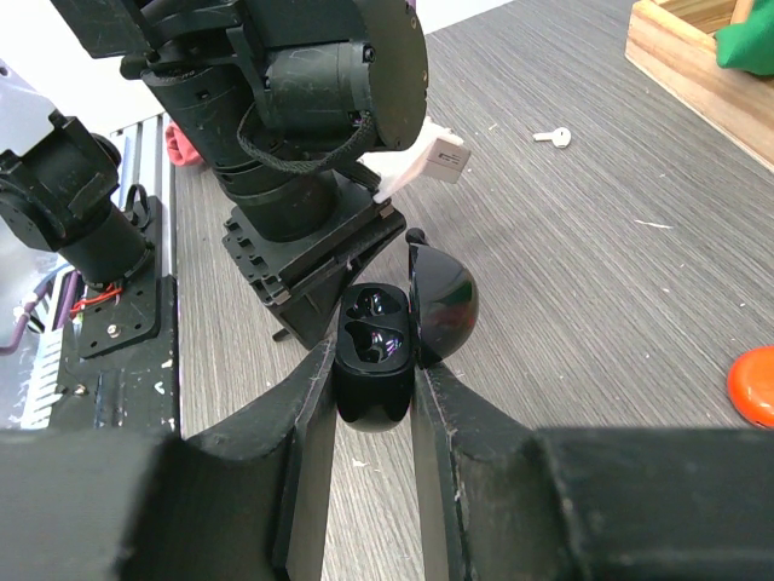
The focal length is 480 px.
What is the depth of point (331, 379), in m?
0.126
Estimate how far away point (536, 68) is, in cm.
51.0
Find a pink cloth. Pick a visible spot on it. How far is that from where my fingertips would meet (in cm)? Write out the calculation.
Where the fingertips would meet: pixel (373, 352), depth ≈ 14.9 cm
Pink cloth: pixel (182, 151), depth ≈ 52.0 cm
Ahead = object depth - fingertip depth = 52.0 - 14.9 = 37.1 cm
Right of the fingertips ≈ -21.6 cm
Down from the fingertips ≈ -17.6 cm
Distance = √(ahead² + right² + down²) = √(37.1² + (-21.6)² + (-17.6)²) = 46.4 cm
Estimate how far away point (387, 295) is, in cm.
14.0
